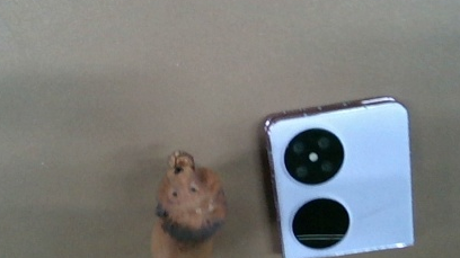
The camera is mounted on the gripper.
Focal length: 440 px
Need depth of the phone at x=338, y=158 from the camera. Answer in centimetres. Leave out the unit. 22.9
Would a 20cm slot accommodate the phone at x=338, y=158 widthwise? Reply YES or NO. YES
